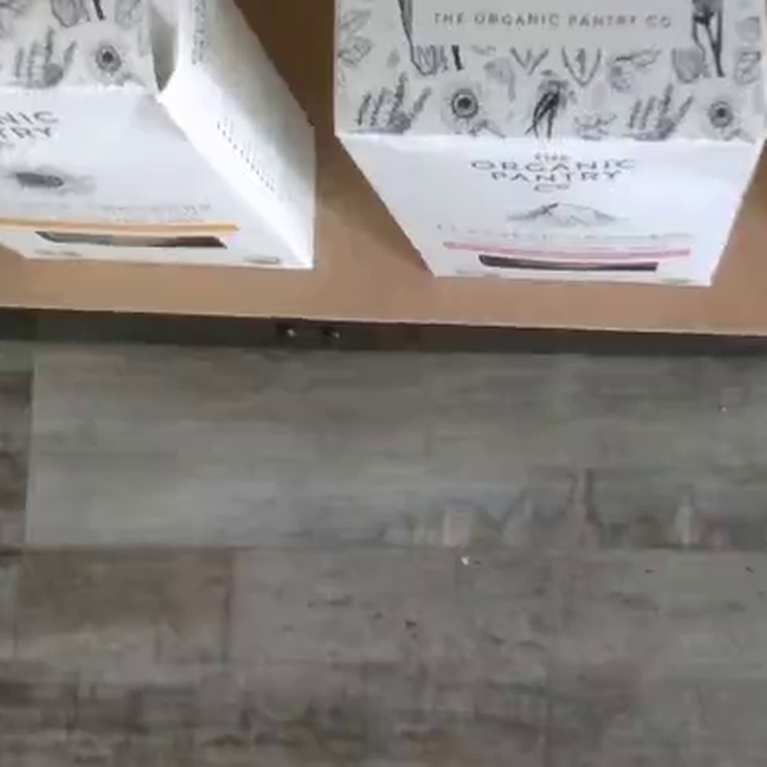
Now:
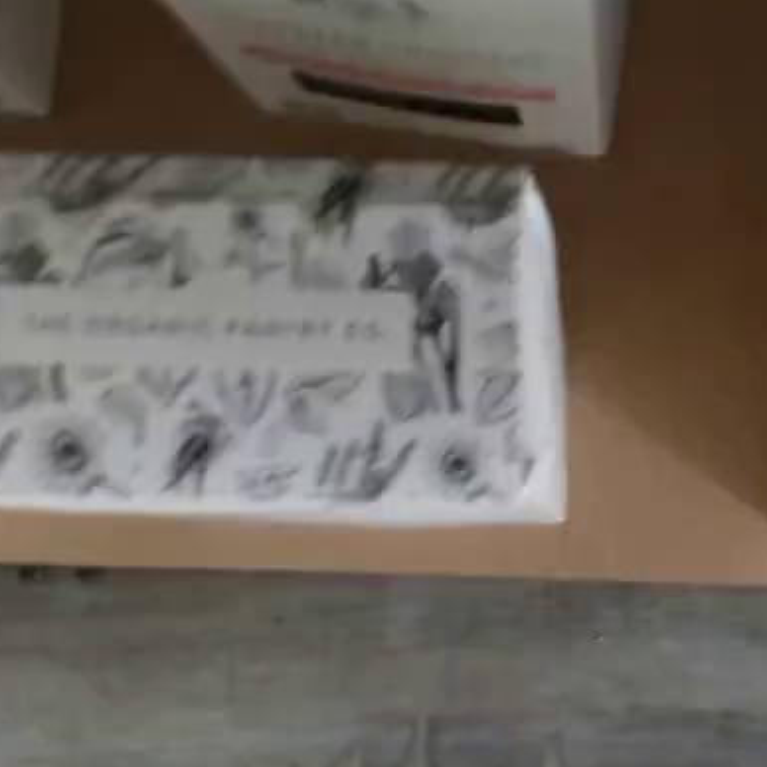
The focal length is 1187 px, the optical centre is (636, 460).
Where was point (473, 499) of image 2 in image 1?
[730, 139]
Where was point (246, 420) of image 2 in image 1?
[581, 82]
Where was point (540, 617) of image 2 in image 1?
[674, 393]
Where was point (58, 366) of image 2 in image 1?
[456, 46]
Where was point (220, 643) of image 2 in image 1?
[418, 411]
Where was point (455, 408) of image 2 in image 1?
[720, 74]
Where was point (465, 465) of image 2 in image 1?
[725, 114]
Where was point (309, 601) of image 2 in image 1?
[489, 378]
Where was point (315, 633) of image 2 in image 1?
[494, 404]
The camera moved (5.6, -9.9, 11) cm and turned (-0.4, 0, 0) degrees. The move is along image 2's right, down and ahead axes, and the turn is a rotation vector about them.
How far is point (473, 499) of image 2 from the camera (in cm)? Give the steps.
In image 1: (730, 139)
Lens distortion: small
Without the rotation = (730, 139) rotated by (0.4, 0, 0) degrees = (730, 130)
Disparity in y = 130 − 499 = -369 px
Pixels from centre = 130 − 460 = -330 px
Depth = (focal length × move down − pixels from centre × move ahead) / disparity = (1187 × (-9.9) − (-330) × 11) / (-369) = (-11751.3 − (-3630)) / (-369) = -8121.3 / (-369) = 22.0 cm
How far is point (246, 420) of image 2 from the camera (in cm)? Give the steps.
In image 1: (581, 82)
Lens distortion: small
Without the rotation = (581, 82) rotated by (0.4, 0, 0) degrees = (581, 73)
Disparity in y = 73 − 420 = -347 px
Pixels from centre = 73 − 460 = -387 px
Depth = (focal length × move down − pixels from centre × move ahead) / disparity = (1187 × (-9.9) − (-387) × 11) / (-347) = (-11751.3 − (-4257)) / (-347) = -7494.3 / (-347) = 21.6 cm
